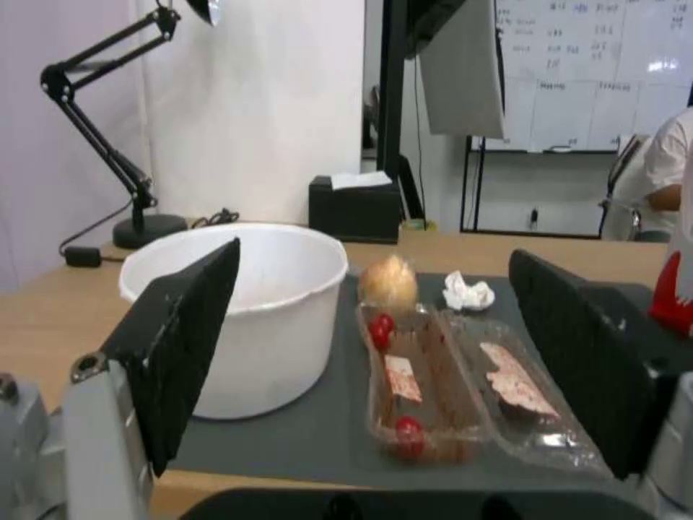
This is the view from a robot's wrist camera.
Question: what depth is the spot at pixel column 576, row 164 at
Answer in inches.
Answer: Roughly 114.8 in

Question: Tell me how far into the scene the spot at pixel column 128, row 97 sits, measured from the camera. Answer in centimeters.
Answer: Roughly 83.5 cm

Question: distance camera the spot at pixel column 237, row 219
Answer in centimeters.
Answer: Roughly 91.8 cm

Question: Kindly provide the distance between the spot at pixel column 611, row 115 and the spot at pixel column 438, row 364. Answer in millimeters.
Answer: Roughly 3244 mm

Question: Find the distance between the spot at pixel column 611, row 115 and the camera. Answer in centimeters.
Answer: Roughly 274.2 cm

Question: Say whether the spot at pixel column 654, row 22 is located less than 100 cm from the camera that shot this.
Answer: No

